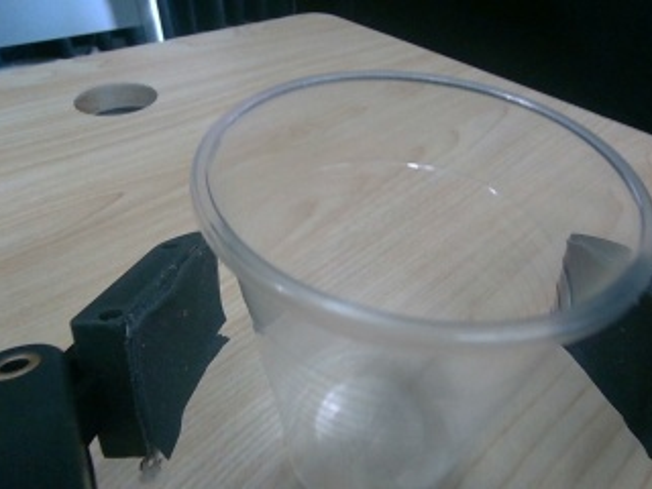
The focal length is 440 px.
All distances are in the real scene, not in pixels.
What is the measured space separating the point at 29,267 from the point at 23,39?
5.114 feet

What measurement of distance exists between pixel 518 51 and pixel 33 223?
3.706 feet

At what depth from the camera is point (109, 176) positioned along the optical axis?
8.97 inches

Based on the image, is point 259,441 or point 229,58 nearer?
point 259,441

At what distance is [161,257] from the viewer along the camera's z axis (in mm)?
84

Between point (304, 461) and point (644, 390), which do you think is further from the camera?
point (304, 461)

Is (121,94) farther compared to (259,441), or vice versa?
(121,94)

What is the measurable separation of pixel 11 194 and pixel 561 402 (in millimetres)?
248

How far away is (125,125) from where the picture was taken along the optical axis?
267 millimetres

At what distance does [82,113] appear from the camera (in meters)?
0.277

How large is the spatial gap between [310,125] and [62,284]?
127mm

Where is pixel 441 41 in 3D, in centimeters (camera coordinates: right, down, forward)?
(32.2, -56.6, 121.6)

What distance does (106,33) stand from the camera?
6.059ft

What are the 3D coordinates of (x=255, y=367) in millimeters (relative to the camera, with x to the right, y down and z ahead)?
(-23, 41, 148)

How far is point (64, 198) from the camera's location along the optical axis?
214 mm

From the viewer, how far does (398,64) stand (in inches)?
14.11

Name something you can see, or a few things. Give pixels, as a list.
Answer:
- clear plastic cup (426, 306)

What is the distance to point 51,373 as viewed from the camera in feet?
0.203
